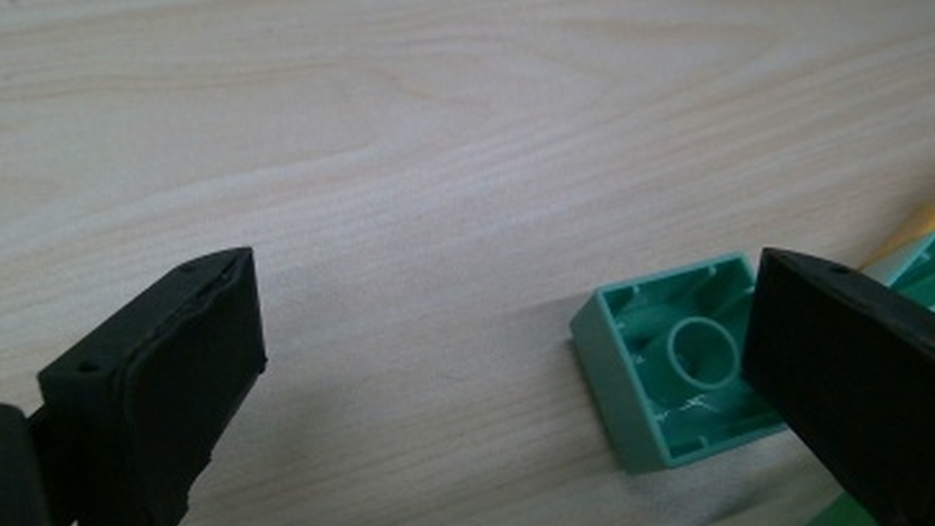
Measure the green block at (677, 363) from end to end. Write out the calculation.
True span ≈ 3.3 cm
Opposite edges: (655, 273), (700, 456)
Span in the image = √((700 − 655)² + (456 − 273)²) = 188 px
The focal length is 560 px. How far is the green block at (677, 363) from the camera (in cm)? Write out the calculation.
Distance = focal length × true span ÷ span in the image = 560 × 3.3 ÷ 188 = 9.8 cm
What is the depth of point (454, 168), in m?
0.137
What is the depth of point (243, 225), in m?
0.127
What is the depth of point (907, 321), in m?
0.066
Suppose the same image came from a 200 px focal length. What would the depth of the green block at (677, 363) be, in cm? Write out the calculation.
Distance = focal length × true span ÷ span in the image = 200 × 3.3 ÷ 188 = 3.5 cm
